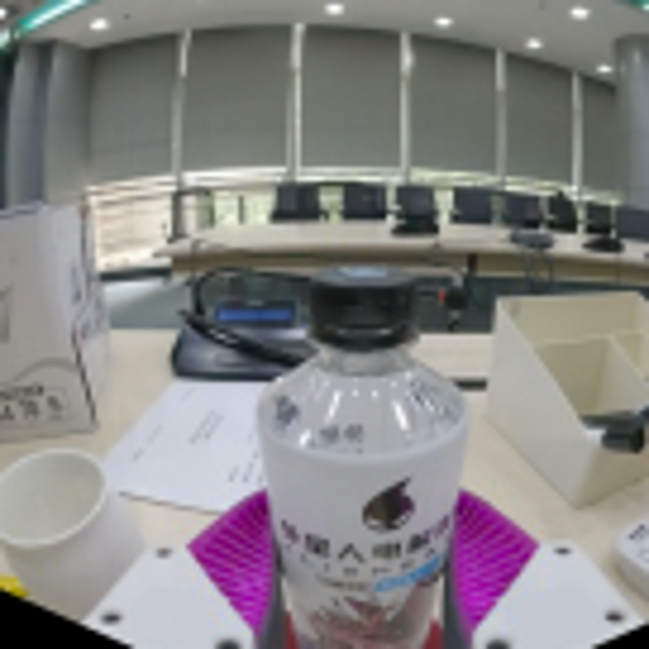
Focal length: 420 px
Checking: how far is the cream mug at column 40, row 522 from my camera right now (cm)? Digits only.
18.6
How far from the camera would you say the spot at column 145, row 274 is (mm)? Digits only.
4850
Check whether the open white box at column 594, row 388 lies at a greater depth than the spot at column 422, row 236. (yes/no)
No.
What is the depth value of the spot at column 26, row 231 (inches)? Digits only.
11.3
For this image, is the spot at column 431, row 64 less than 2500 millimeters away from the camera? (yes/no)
No.
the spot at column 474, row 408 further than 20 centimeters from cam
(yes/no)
Yes.
